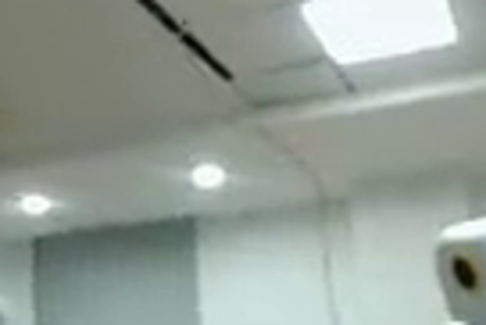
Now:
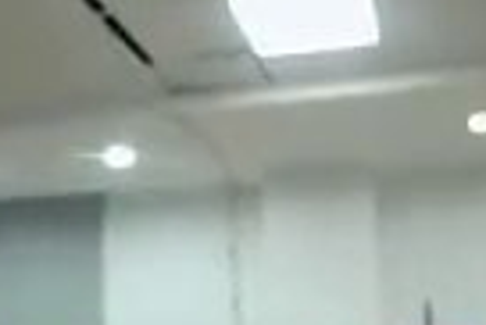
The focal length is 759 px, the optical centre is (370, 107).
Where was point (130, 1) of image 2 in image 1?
[204, 18]
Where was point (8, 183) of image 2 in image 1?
[99, 212]
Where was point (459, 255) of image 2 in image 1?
out of view
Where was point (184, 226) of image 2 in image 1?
[276, 243]
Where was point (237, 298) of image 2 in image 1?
[334, 310]
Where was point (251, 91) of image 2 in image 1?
[333, 100]
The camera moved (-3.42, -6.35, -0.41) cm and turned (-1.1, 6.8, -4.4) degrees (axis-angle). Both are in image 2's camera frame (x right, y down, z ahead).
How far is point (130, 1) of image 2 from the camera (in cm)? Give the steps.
Match in image 1: (204, 18)
Lens distortion: too large to triangulate
Estimated depth ≈ 311.9 cm
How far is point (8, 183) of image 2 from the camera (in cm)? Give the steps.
Match in image 1: (99, 212)
Lens distortion: too large to triangulate
Estimated depth ≈ 502.6 cm
